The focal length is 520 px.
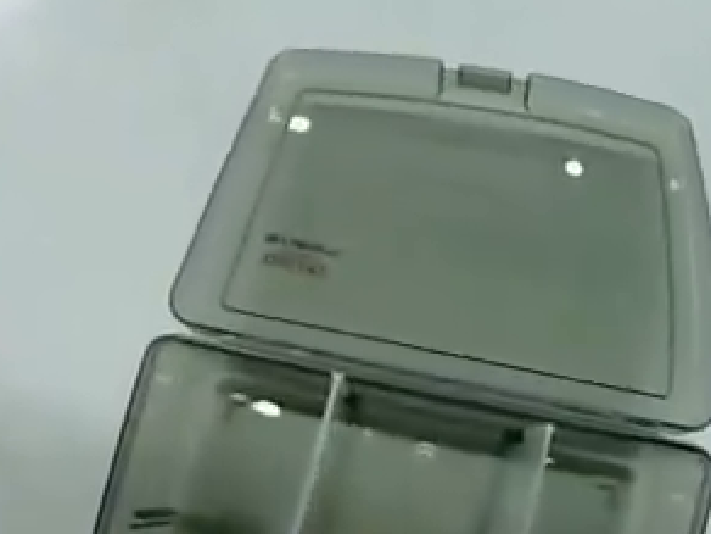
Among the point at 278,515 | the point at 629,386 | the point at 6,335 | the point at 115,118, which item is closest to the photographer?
the point at 629,386

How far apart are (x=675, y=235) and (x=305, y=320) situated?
0.125 m

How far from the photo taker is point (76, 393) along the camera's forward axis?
0.587ft

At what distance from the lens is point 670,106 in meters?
0.198

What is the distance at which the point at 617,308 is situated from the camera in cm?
14.3

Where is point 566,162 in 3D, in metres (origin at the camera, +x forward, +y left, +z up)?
(0.166, -0.073, 0.037)

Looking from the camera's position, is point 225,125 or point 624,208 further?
point 225,125

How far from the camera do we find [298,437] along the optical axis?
0.162m

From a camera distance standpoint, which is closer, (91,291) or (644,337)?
(644,337)

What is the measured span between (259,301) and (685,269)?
13.6cm

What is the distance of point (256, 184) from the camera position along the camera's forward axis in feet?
0.559

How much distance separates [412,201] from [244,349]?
7.1cm

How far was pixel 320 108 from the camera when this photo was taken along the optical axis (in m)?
0.182

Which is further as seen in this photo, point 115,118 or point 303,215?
point 115,118

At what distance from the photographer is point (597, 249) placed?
0.499 feet

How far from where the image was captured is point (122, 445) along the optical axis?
4.90 inches

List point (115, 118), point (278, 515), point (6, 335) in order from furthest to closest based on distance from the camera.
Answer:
1. point (115, 118)
2. point (6, 335)
3. point (278, 515)

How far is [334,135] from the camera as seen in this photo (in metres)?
0.177

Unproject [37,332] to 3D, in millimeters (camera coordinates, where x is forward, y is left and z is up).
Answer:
(192, 137, -26)

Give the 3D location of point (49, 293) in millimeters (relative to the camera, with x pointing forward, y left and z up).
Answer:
(199, 134, -9)

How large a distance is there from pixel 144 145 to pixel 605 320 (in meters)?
0.203

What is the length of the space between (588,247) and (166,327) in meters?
0.152

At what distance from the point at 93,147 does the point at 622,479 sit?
0.266 m
